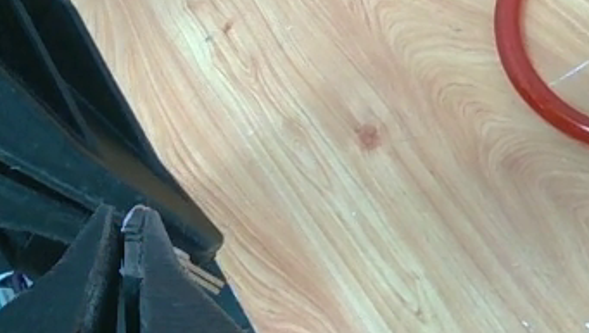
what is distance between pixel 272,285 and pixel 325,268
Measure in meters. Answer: roughly 0.033 meters
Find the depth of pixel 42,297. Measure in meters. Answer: That's 0.094 meters.
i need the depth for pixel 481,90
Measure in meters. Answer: Looks like 0.415 meters.
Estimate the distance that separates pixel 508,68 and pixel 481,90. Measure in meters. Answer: Roughly 0.018 meters in a straight line.
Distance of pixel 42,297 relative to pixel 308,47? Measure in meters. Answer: Somewhere around 0.384 meters.
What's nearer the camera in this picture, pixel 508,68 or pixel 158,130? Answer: Pretty sure it's pixel 508,68.
